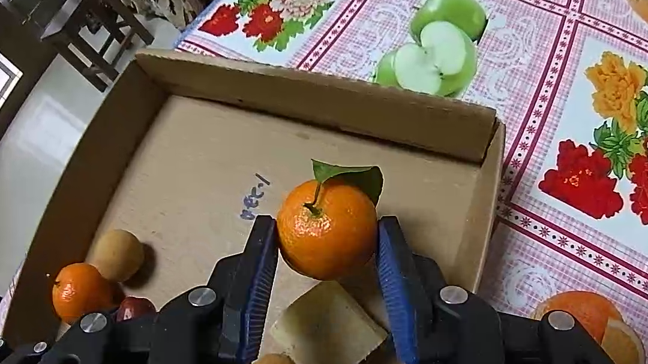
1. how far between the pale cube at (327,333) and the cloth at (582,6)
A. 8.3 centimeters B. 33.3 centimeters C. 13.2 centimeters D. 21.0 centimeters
D
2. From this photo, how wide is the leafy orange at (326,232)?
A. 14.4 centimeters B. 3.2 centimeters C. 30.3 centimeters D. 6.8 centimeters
B
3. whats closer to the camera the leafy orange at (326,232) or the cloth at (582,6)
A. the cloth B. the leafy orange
B
